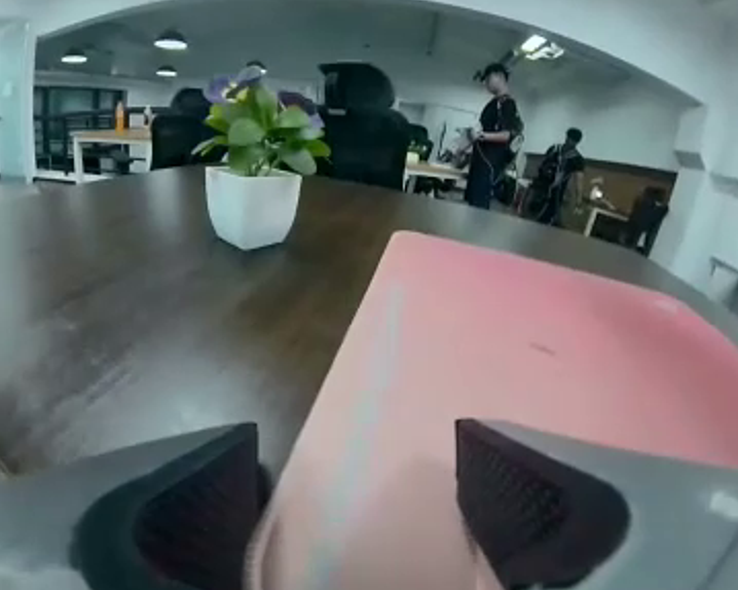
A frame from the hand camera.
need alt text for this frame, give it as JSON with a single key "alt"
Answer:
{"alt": "Wrist camera view of a pink flat object between two dark gripper fingers, with a potted plant on a dark table and an office behind"}
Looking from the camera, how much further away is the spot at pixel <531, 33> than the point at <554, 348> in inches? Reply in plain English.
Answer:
The spot at pixel <531, 33> is 67.6 in farther back.
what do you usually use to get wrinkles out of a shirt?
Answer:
An iron
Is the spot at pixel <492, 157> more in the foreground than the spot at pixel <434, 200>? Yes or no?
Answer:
No
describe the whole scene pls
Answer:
A gripper with dark textured fingertips is at a dark tabletop, with a flat pink object in front of it and a plant in a white pot nearby. Behind the table is an office space with black chairs, desks and ceiling lights. Two people in dark clothes are standing in the background.
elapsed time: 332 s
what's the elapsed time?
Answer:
332 s
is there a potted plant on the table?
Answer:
Yes, there's a leafy plant in a white pot on the table.
